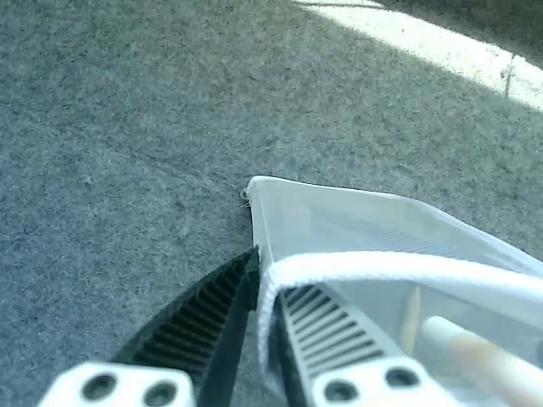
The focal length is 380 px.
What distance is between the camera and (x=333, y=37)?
1.032 feet

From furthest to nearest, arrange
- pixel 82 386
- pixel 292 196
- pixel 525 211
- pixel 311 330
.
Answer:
1. pixel 525 211
2. pixel 292 196
3. pixel 311 330
4. pixel 82 386

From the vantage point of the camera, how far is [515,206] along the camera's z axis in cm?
30.6

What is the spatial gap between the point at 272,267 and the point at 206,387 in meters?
0.04

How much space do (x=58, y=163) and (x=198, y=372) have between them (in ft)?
0.89

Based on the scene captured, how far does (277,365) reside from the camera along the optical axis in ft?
0.36

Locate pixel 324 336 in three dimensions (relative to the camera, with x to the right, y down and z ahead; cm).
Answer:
(1.3, 3.2, 9.2)

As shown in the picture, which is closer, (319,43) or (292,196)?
(292,196)

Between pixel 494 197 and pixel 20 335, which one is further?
pixel 494 197

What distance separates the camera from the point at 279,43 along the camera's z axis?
313 millimetres

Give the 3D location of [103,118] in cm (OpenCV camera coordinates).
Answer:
(-13.1, -6.7, 30.2)

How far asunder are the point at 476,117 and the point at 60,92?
1.091 ft

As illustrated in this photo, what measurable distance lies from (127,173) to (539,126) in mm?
333

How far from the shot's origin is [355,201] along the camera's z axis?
291mm

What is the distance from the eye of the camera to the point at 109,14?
31.0 centimetres

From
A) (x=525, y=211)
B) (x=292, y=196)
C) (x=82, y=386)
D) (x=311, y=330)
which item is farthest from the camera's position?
(x=525, y=211)

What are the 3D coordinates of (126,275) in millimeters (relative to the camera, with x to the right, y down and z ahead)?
(-109, 54, 290)

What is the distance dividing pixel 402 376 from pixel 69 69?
326 millimetres

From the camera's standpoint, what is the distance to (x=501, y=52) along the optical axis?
0.32 metres

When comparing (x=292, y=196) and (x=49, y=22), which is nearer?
(x=292, y=196)

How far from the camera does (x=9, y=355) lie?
28.1cm

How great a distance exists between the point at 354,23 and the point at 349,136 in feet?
0.31

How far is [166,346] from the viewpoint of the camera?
0.292 feet
